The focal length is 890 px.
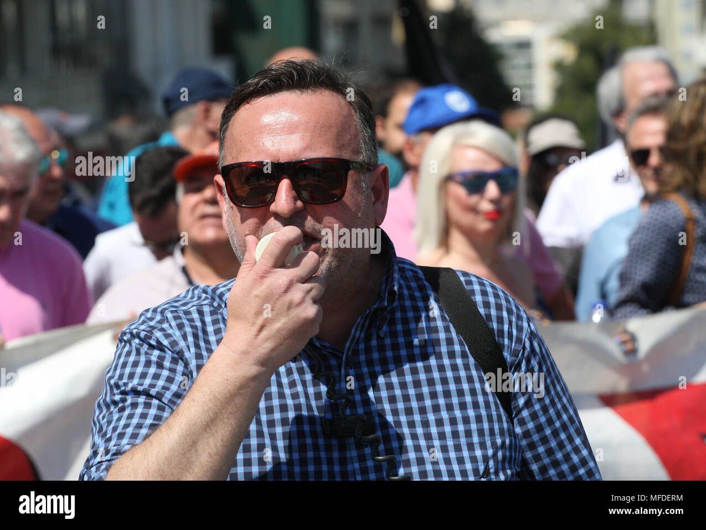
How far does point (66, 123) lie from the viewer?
9.87m

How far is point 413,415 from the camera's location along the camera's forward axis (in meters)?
1.99

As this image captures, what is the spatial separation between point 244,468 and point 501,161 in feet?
8.19

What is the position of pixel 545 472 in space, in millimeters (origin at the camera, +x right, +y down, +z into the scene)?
(452, 487, 2097)

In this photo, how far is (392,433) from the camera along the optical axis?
1.96 metres

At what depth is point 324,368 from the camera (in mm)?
1989

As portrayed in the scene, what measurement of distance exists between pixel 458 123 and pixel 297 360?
317 centimetres

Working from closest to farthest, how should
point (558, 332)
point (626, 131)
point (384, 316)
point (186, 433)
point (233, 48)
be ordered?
point (186, 433) → point (384, 316) → point (558, 332) → point (626, 131) → point (233, 48)

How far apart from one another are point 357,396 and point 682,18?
4401 cm

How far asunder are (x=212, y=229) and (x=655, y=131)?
2405mm

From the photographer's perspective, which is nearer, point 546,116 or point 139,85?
point 546,116

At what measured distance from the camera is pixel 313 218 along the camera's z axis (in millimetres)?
1972

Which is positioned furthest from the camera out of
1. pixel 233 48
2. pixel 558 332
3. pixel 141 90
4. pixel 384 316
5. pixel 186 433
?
pixel 141 90

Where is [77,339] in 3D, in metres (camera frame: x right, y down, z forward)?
(-1.11, 0.30, 3.58)

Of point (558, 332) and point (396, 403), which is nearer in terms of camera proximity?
point (396, 403)

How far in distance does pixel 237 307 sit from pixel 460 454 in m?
0.60

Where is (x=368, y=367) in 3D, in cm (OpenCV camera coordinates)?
(4, 23, 202)

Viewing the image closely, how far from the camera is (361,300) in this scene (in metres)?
2.12

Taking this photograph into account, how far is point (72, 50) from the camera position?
24140 millimetres

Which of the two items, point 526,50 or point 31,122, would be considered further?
point 526,50

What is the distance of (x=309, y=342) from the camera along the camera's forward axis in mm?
2004

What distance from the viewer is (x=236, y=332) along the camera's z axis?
175 cm

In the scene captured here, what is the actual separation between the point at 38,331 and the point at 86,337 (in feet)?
1.22
